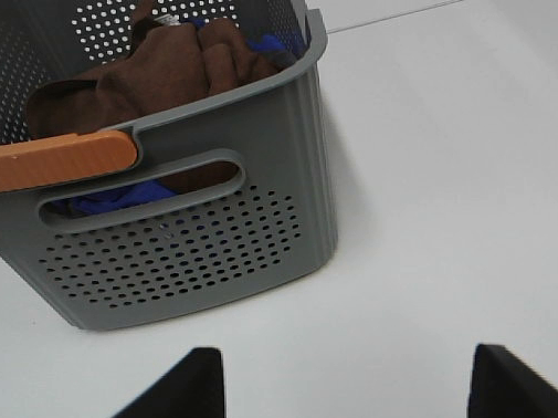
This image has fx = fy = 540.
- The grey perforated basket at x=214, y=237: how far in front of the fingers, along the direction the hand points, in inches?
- 9.8 in
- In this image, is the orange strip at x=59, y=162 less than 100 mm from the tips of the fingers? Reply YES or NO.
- NO
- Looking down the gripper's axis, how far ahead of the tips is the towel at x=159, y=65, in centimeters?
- 34.1 cm
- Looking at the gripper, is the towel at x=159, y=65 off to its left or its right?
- Left
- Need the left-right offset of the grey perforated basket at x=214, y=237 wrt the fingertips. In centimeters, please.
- Left by 8.5 cm
